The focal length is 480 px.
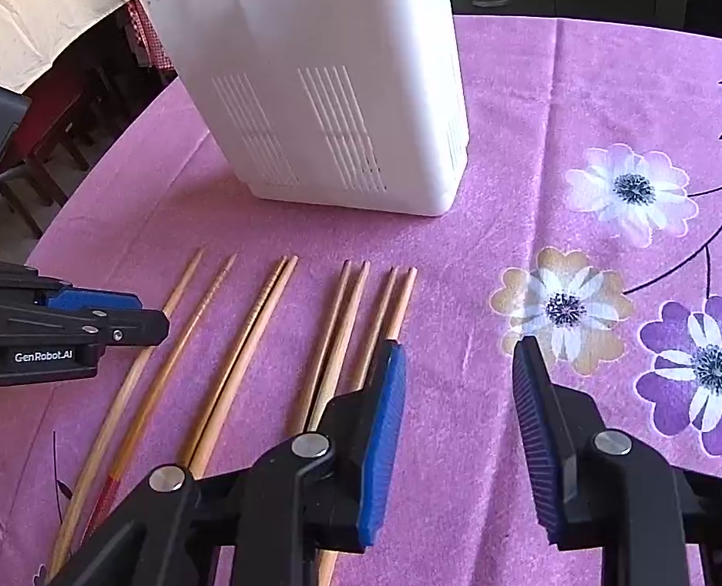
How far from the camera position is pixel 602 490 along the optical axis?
7.1cm

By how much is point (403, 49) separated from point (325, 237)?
0.122 metres

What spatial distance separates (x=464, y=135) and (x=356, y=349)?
0.124 metres

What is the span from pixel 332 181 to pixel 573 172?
5.20 inches

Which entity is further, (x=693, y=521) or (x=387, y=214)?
(x=387, y=214)

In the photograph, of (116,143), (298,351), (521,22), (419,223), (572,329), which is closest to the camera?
(572,329)

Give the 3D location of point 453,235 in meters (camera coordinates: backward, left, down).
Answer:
(-0.237, -0.047, -0.029)

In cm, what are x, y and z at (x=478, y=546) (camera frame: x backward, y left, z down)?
(-15.5, -3.9, 9.5)

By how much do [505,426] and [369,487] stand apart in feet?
0.381

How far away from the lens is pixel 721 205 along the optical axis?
0.194 metres

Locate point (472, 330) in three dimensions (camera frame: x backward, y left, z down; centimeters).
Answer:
(-20.4, -4.8, 1.7)

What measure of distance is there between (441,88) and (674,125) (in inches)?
6.41

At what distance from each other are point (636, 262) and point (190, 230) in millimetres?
266

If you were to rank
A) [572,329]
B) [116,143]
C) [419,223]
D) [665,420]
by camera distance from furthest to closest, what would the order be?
[116,143], [419,223], [572,329], [665,420]

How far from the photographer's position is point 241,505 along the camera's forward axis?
7.5 cm

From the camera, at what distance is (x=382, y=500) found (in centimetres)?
8.1

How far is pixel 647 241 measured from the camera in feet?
0.651

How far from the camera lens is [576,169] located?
235 millimetres

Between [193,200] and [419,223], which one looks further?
[193,200]

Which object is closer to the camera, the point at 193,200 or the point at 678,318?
the point at 678,318

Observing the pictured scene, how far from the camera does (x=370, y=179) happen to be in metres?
0.234

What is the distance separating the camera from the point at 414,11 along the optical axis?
0.151 metres

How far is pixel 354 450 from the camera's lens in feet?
0.275
